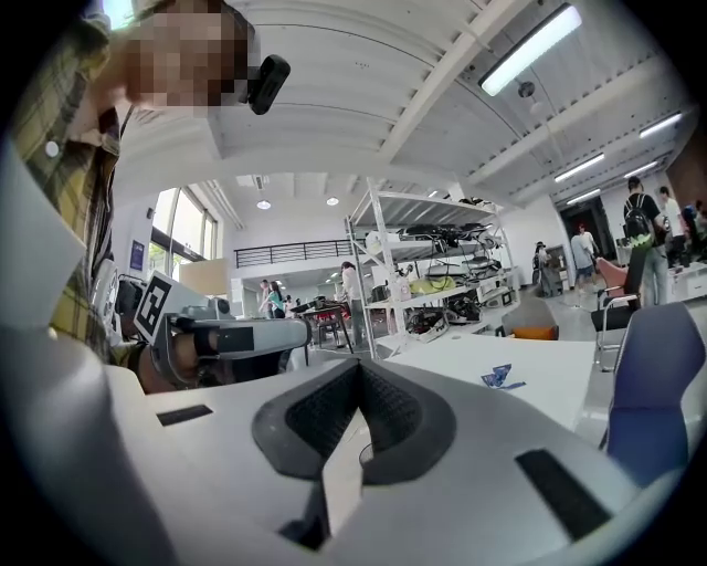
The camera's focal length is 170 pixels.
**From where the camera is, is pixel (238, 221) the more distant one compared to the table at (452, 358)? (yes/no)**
Yes.

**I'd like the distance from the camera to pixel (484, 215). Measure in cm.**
191 centimetres.

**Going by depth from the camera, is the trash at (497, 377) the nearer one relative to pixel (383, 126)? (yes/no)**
Yes.

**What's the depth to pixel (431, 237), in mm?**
1334 millimetres.

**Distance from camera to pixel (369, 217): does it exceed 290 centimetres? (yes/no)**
No.

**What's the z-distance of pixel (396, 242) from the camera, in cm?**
117 centimetres.

